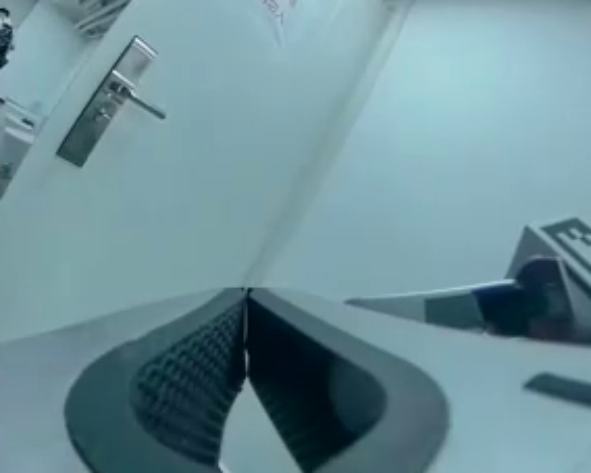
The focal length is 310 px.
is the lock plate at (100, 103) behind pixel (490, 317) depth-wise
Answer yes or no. yes
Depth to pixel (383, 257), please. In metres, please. 1.071
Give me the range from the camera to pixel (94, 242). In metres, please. 0.761
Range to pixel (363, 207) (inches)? 44.9
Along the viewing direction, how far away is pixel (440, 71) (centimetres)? 108.4
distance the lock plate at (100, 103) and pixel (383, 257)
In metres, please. 0.952
